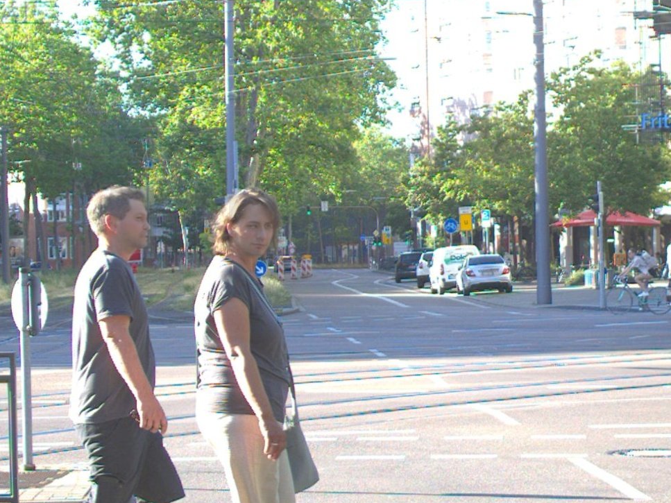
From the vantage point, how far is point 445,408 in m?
24.0

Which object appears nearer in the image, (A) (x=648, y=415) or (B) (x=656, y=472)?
(B) (x=656, y=472)

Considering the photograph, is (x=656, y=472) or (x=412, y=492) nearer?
(x=412, y=492)

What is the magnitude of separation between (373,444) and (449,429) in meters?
1.70

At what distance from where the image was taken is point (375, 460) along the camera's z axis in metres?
17.9

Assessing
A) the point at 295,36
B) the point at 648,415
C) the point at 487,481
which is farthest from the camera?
the point at 295,36

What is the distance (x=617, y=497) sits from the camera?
15.0m

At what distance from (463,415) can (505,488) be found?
7.16m

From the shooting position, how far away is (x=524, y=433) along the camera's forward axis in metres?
20.3

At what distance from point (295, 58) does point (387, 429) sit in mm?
49401

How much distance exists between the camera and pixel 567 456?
17.9 meters

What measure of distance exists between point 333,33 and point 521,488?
64996 millimetres

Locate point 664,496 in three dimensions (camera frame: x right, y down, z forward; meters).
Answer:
(2.10, 1.56, 15.12)

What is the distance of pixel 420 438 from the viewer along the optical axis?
20051 mm

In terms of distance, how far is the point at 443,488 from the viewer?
613 inches

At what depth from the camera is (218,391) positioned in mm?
8898

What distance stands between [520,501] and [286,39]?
54.8 m

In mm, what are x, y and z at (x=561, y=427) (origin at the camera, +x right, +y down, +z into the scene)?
(2000, 1549, 20984)

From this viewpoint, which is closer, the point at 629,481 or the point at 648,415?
the point at 629,481

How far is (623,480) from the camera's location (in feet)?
52.7

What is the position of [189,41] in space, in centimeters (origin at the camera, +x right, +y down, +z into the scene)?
(-431, -617, 7089)

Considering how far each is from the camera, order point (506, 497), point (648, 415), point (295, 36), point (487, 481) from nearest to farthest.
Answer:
1. point (506, 497)
2. point (487, 481)
3. point (648, 415)
4. point (295, 36)

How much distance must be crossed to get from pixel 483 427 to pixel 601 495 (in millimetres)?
5858
